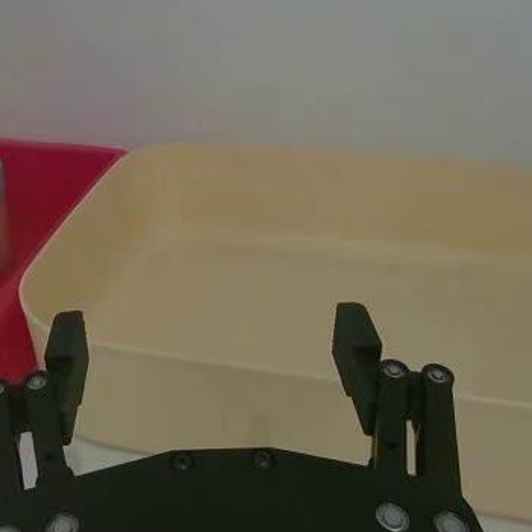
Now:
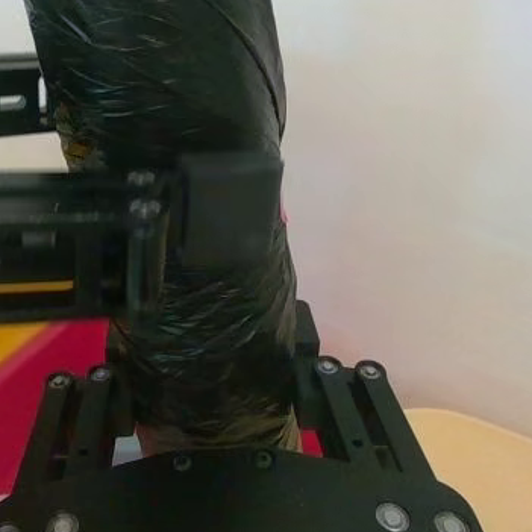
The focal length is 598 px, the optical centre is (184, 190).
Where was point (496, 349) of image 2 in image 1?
[217, 112]
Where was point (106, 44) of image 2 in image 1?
moved
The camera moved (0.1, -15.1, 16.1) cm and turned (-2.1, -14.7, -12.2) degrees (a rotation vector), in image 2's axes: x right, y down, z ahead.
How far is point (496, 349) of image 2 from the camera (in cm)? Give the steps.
In image 1: (217, 112)
Lens distortion: small
Corrected for the turn = (217, 112) rotated by (2.1, 14.7, 12.2) degrees = (396, 111)
Shift in y = 111 - 349 = -238 px
Pixels from centre = 111 - 190 = -79 px
Depth = (focal length * move down - pixels from centre * move ahead) / shift = (598 * (-15.1) - (-79) * 16.1) / (-238) = (-9029.8 - (-1271.9)) / (-238) = -7757.9 / (-238) = 32.6 cm
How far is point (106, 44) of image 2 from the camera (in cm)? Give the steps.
In image 1: it moved, so can't triangulate
Depth by eye ≈ 10.2 cm
